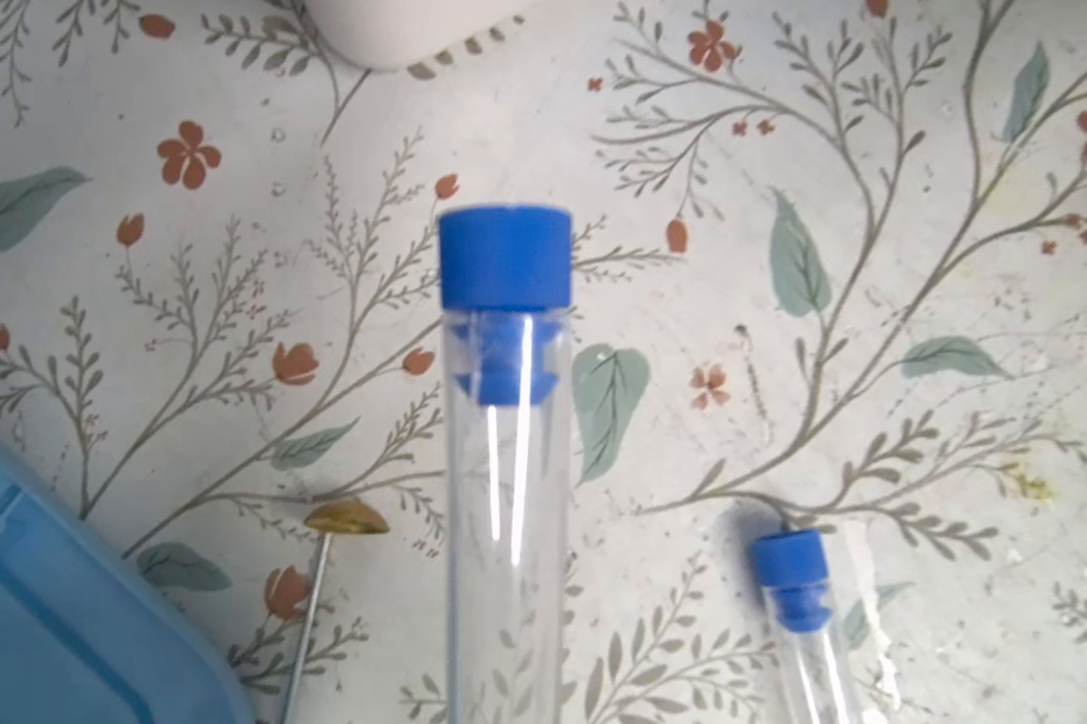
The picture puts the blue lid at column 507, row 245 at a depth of 7.3 centimeters.
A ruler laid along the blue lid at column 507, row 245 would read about 1.4 centimeters.
